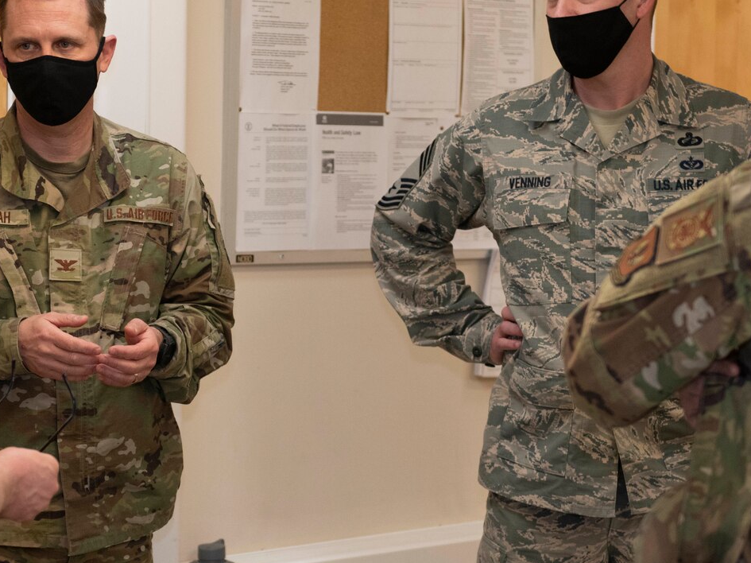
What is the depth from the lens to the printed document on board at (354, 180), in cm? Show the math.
Opposite edges: (350, 112), (349, 249)
Actual span across the line of sight: about 30.8 cm
Span in the image = sqrt((350 - 349)^2 + (249 - 112)^2) = 137 px
Focal length: about 1380 px
Depth = focal length * actual span / span in the image = 1380 * 30.8 / 137 = 310.2 cm
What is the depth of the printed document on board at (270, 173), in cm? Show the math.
Opposite edges: (276, 112), (273, 250)
Actual span across the line of sight: about 30.2 cm
Span in the image = sqrt((276 - 273)^2 + (250 - 112)^2) = 138 px
Depth = focal length * actual span / span in the image = 1380 * 30.2 / 138 = 302.0 cm
